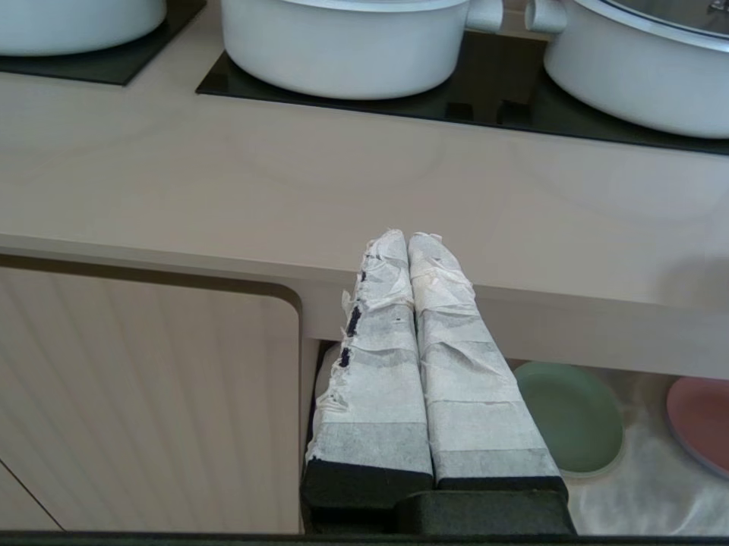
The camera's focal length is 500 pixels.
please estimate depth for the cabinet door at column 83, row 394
52 cm
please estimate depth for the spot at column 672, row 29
54 cm
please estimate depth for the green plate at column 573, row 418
80 cm
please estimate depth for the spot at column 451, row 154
54 cm
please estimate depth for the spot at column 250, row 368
48 cm
